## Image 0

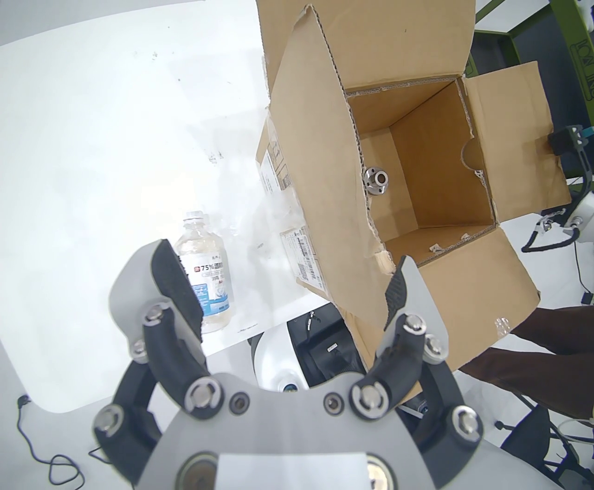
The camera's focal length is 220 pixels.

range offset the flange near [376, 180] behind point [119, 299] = 13.5 inches
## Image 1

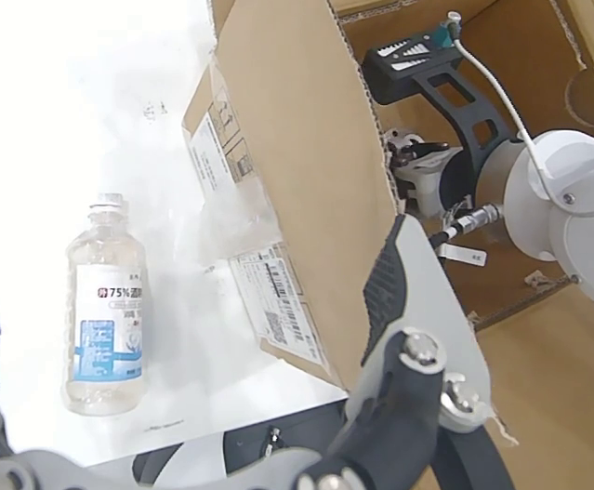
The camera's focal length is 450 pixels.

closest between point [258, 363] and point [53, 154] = Point [53, 154]
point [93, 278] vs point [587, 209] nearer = Point [587, 209]
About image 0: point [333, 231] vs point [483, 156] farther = Point [483, 156]
